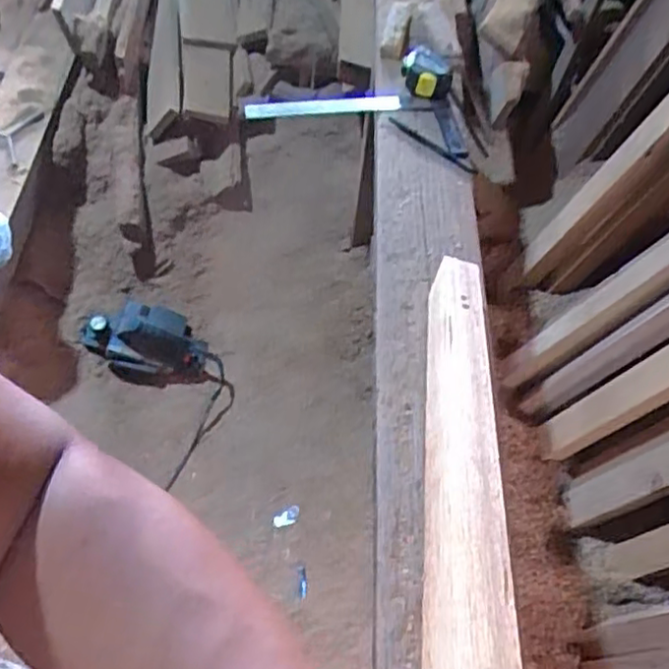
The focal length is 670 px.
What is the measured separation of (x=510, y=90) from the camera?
1.164 metres

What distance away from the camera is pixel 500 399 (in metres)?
1.184

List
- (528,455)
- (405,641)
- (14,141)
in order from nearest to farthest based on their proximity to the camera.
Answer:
(405,641) → (528,455) → (14,141)

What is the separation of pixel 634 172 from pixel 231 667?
0.905 meters

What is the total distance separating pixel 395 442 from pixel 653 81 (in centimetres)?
81.9

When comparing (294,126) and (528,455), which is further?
(294,126)

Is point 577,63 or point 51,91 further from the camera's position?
point 51,91

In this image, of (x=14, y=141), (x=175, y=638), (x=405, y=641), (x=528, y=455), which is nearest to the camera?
(x=175, y=638)

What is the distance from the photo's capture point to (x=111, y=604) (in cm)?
27.9

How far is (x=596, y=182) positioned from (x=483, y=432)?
2.085ft

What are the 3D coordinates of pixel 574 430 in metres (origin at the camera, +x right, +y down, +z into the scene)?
(0.376, 0.151, 1.045)

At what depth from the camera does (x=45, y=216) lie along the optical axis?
1449 millimetres

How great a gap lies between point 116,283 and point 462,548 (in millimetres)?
1279

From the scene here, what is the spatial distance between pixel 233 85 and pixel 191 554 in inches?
49.64

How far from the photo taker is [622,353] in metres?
0.966

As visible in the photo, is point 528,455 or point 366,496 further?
point 366,496

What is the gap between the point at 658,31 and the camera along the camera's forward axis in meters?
1.044

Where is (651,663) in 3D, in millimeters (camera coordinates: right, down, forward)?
(385, 399, 807)

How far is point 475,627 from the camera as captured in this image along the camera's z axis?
0.378 metres

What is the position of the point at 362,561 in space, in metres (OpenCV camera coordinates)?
(0.056, 0.451, 1.323)

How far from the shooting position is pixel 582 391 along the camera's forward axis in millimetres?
1026

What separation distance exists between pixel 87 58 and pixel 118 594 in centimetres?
141.1

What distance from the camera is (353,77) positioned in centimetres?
112.6
